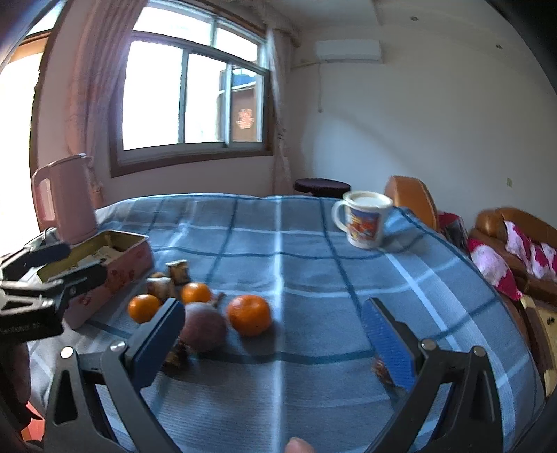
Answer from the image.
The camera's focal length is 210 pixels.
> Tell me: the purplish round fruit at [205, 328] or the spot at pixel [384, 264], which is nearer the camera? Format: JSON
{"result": "purplish round fruit at [205, 328]"}
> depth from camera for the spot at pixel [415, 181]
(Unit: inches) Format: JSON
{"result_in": 47.3}
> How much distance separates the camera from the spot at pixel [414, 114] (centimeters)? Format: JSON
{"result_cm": 163.3}
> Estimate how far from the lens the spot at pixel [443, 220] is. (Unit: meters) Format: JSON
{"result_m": 1.286}
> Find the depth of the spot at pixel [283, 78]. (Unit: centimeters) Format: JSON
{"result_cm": 194.1}
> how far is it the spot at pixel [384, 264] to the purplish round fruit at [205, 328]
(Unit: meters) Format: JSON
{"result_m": 0.302}
